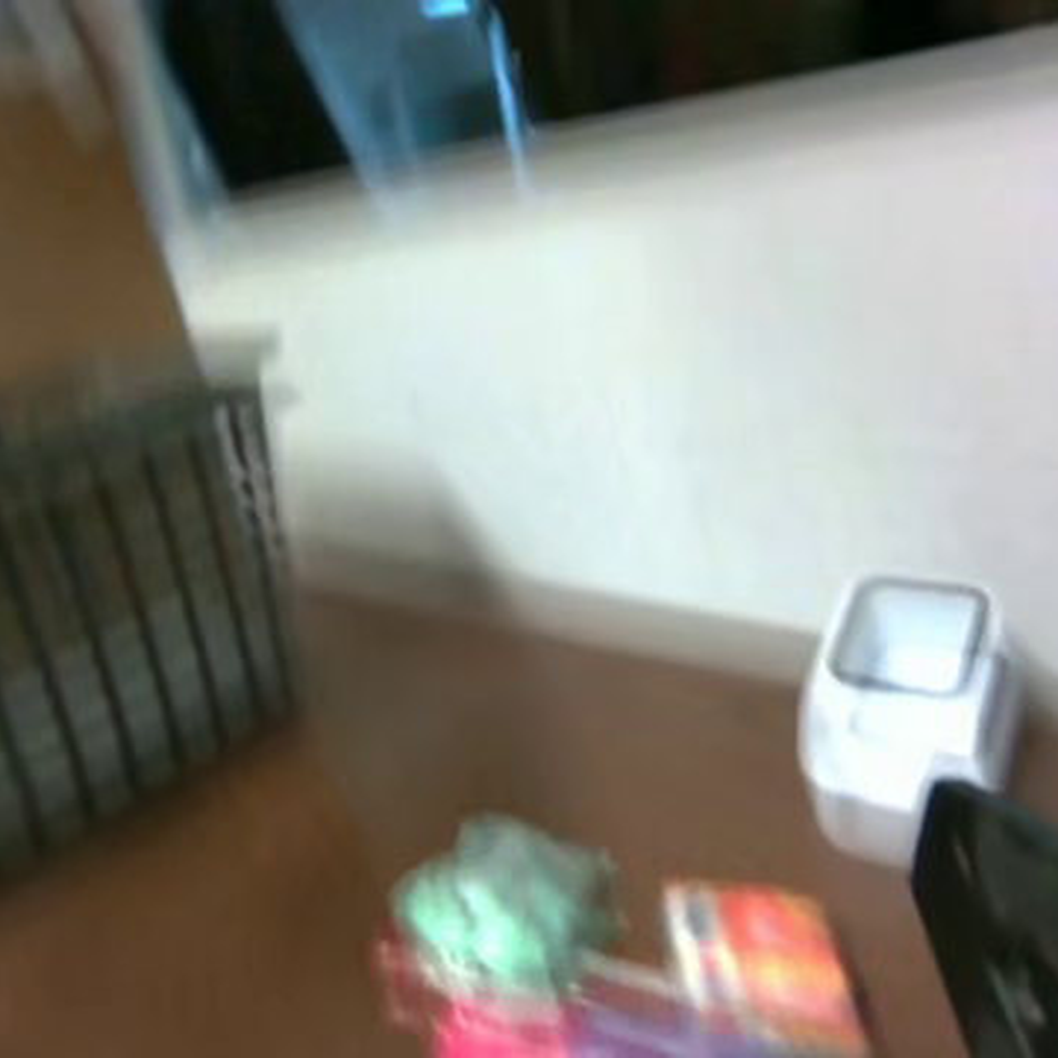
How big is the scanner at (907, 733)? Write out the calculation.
Actual span ≈ 16.5 cm
Edge pixels: (890, 865), (928, 583)
Apparent span = √((928 − 890)² + (865 − 583)²) = 285 px
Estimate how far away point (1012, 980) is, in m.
0.08
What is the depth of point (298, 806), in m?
0.64
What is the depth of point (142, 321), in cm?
114.4
